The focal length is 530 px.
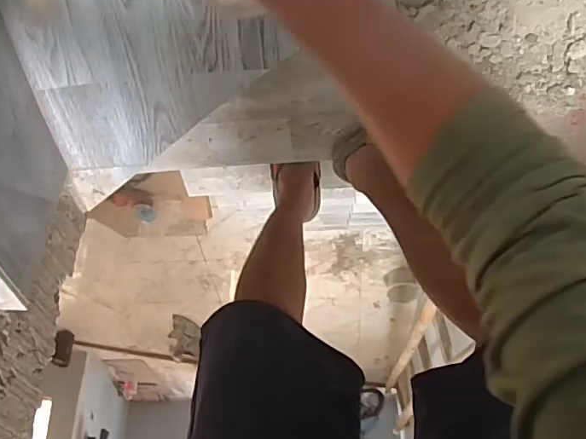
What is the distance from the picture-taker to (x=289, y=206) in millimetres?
965

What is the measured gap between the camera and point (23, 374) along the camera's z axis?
0.49 m

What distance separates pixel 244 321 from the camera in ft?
2.14

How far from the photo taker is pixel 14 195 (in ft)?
1.54

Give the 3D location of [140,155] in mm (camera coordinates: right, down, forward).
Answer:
(-175, -74, 584)

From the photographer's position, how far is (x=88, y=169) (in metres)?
0.60

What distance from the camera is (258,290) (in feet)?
2.56

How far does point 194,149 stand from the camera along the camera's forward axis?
2.768 ft

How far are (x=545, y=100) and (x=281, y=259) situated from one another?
47.7 cm

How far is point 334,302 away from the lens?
3.77 metres

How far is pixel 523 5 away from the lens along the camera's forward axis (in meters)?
0.59

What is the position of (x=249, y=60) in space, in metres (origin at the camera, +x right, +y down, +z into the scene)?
(-0.042, -0.152, 0.486)

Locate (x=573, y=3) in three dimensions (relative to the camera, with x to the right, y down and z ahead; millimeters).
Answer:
(362, -285, 572)
